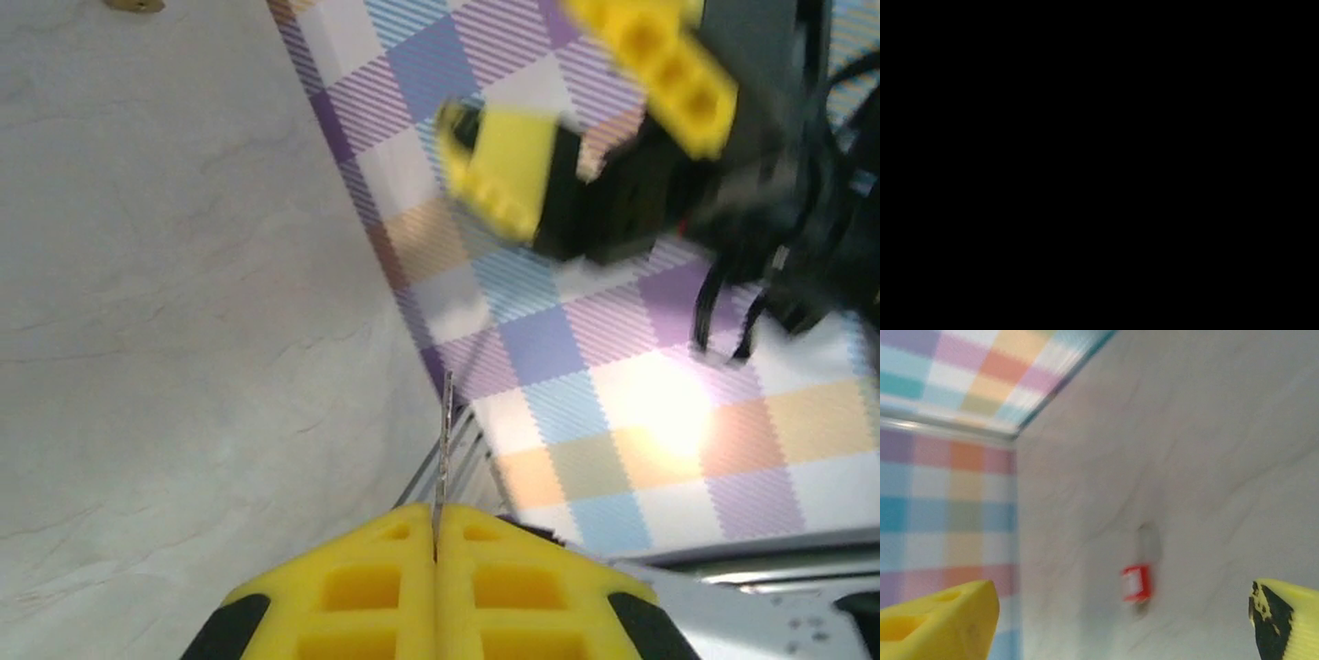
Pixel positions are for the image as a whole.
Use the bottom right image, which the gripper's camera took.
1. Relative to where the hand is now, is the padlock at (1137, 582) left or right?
Right
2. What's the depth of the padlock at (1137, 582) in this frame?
0.426 meters
